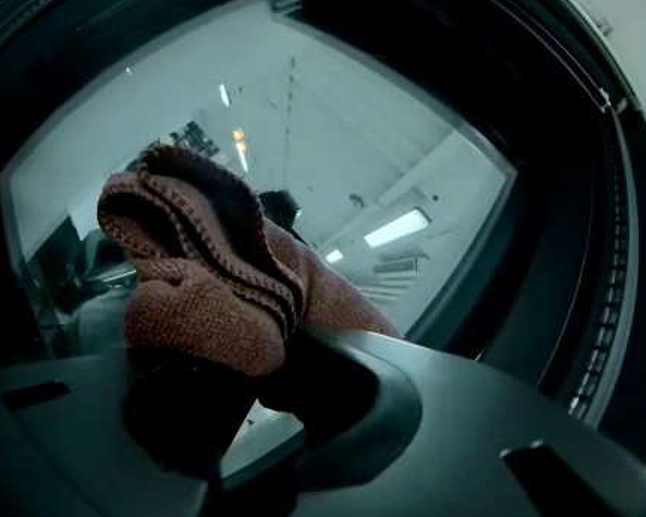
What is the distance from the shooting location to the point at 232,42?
0.378 m

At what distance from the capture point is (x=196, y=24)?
0.262 meters

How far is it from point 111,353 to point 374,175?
8.147 feet

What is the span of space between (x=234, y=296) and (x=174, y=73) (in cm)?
58.9

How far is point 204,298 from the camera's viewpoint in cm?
6.4

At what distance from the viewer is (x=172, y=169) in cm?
6.7

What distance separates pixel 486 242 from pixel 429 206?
200.1cm

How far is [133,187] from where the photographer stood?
59 millimetres

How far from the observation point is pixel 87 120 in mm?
250

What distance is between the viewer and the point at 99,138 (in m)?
0.309

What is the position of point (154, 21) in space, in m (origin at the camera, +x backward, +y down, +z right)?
(-0.195, -0.427, -0.295)

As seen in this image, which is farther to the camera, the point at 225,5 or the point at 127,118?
the point at 127,118

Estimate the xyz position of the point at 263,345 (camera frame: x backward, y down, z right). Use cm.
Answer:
(-7.7, 3.1, -2.0)

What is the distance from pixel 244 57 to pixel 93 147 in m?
0.483

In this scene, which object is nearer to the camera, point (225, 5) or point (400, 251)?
point (225, 5)

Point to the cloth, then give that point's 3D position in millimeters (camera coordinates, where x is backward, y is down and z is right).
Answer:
(199, 268), at (-68, 4, -40)

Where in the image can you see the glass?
(296, 118)

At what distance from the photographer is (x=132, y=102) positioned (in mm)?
309

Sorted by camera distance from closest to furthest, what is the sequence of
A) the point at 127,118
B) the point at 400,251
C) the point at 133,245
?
the point at 133,245 < the point at 127,118 < the point at 400,251
